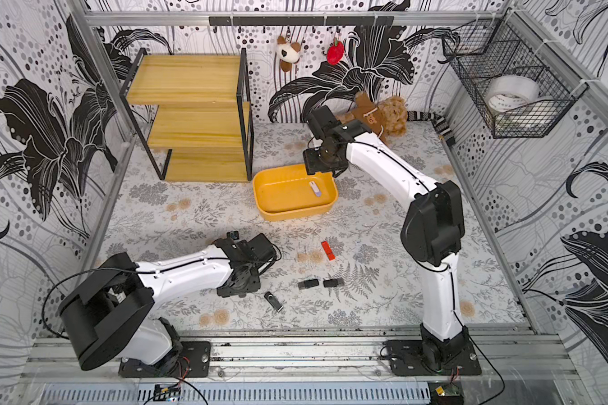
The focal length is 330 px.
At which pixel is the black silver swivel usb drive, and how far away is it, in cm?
(276, 304), 82.8 cm
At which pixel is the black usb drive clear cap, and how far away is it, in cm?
(301, 285), 86.1 cm
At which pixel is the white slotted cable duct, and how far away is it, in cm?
(283, 393), 71.6 cm
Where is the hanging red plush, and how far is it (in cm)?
(335, 52), 96.3 cm
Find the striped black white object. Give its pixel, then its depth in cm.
(440, 123), 123.1 cm
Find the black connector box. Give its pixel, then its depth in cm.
(447, 397), 72.6 cm
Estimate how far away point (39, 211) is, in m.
0.798
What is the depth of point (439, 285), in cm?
59.3
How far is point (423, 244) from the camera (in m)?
0.539
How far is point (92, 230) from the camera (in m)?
1.021
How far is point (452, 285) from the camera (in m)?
0.606
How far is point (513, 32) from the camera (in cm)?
87.4
